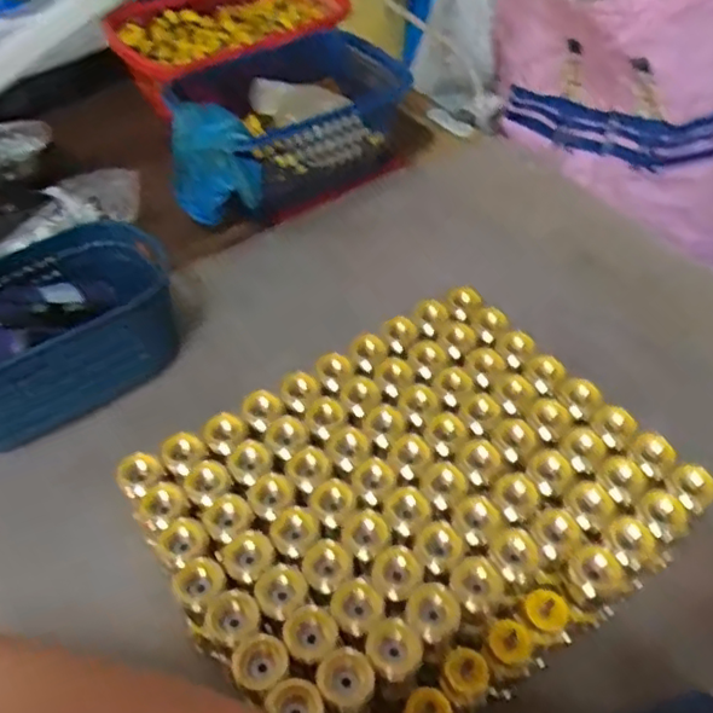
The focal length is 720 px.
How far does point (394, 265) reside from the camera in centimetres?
79.1

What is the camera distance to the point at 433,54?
1.146 meters

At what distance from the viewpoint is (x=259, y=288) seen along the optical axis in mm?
661

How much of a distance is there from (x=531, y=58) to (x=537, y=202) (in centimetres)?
16.4

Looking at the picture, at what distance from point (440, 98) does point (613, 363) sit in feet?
2.098

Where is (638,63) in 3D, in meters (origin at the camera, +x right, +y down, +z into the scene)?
(0.264, -0.274, 0.672)

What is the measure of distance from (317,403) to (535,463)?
0.162 meters

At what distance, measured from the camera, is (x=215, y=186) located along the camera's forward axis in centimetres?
72.4

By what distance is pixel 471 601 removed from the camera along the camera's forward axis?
431 mm

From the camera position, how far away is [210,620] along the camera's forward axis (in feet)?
1.396

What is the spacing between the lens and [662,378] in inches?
27.46

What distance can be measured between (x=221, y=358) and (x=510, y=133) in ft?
1.734

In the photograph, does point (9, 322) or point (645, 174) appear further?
point (645, 174)

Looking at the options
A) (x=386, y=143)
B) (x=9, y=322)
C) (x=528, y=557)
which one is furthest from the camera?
(x=386, y=143)

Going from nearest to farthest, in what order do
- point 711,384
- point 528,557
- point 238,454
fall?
point 528,557, point 238,454, point 711,384

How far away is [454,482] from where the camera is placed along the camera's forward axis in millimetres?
483

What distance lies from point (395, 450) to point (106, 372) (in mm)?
262

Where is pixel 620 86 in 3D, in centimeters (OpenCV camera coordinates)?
(27.5, -28.1, 74.6)

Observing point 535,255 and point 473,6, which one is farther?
point 473,6

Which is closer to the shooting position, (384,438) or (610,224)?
(384,438)

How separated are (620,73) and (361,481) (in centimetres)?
52.6

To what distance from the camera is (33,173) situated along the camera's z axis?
2.626 feet

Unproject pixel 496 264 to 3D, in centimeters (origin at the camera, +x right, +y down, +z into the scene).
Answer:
(16.9, -11.2, 87.0)
